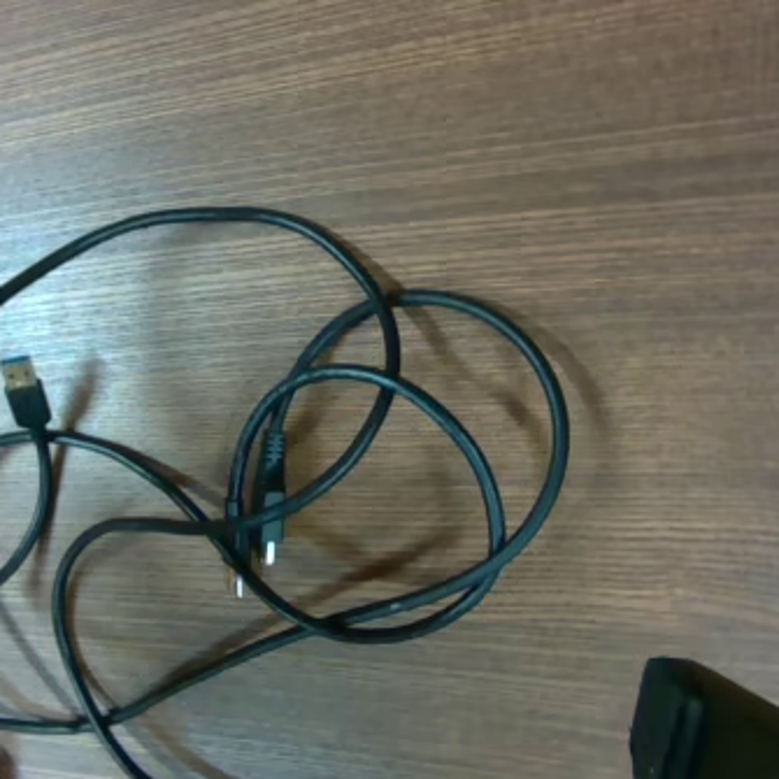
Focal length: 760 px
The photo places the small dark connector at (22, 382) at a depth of 34 centimetres.
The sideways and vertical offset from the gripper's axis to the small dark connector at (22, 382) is 12 centimetres left and 6 centimetres down.
